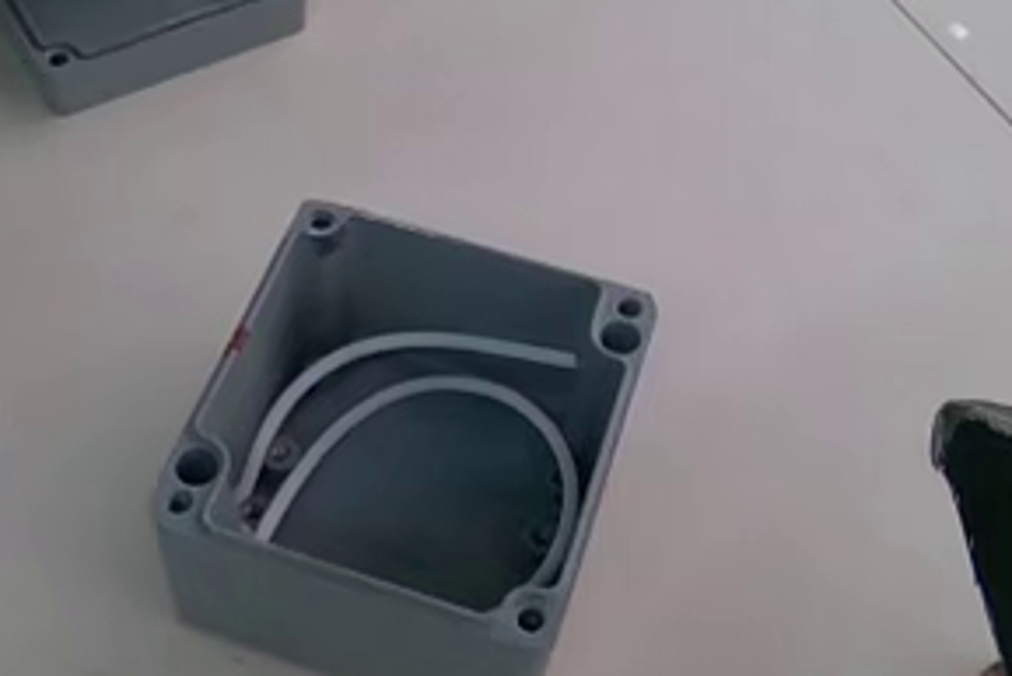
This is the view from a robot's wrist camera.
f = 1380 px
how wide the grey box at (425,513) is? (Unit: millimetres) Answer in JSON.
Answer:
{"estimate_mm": 70}
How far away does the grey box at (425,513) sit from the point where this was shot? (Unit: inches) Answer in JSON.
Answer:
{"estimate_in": 10.6}
